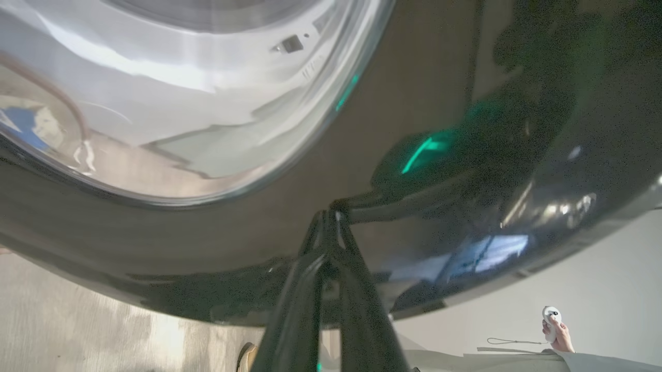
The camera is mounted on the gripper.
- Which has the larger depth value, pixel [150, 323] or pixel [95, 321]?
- Pixel [150, 323] is further away.
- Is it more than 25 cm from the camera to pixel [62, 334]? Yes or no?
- Yes
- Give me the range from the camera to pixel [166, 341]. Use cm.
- About 61.7 cm.
